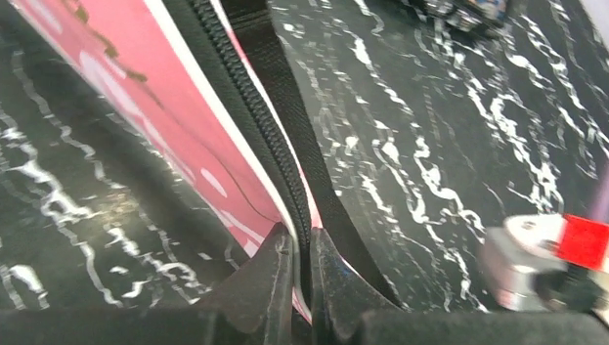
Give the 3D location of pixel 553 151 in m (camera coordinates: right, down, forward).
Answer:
(0.331, -0.027, 0.559)

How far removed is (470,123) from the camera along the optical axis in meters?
0.507

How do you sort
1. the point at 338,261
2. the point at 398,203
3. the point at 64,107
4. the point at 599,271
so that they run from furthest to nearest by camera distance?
the point at 398,203 > the point at 64,107 > the point at 599,271 > the point at 338,261

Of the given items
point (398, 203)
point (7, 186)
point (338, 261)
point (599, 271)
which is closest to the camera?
point (338, 261)

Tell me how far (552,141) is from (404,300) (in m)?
0.310

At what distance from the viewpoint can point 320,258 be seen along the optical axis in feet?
0.357

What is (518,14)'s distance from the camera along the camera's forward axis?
0.565m

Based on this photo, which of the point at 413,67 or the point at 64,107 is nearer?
the point at 64,107

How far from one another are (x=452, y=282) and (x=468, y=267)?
0.030 metres

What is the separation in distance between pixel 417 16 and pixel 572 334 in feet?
1.692

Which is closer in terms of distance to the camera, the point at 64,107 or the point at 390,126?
the point at 64,107

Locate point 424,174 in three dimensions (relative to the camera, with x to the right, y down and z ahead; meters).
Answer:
(0.134, 0.002, 0.471)

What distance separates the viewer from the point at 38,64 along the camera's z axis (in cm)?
33.8

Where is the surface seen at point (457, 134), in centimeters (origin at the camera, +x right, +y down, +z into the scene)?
(18.0, -4.5, 49.7)

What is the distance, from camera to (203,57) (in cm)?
10.7

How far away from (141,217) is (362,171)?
218 millimetres

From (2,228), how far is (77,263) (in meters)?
0.059

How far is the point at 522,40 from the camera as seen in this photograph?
561 mm

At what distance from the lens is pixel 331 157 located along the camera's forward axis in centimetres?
43.0

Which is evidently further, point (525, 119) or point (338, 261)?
point (525, 119)

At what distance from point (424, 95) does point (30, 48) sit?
385 millimetres

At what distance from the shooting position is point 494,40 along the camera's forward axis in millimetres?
540

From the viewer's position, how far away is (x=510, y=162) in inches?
20.67
